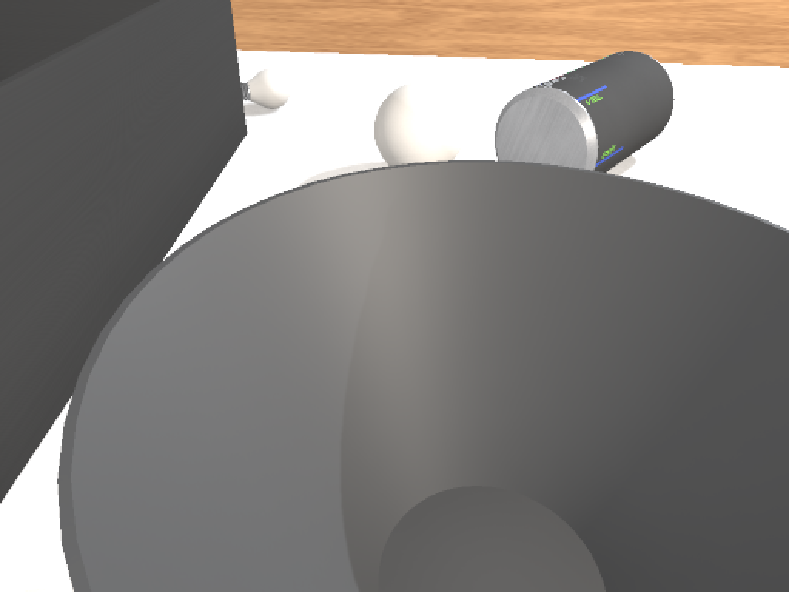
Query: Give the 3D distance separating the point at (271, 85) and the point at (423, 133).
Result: 173 millimetres
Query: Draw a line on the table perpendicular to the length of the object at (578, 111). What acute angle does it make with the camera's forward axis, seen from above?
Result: 49°
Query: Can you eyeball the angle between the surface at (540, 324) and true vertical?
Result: 30°
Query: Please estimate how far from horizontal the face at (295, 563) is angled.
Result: 59°
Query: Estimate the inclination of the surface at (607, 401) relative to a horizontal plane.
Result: 59°
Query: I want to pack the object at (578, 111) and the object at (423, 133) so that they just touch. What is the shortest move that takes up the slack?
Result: 19 millimetres
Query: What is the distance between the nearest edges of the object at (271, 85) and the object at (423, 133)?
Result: 121 millimetres
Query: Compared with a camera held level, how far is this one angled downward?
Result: 36°
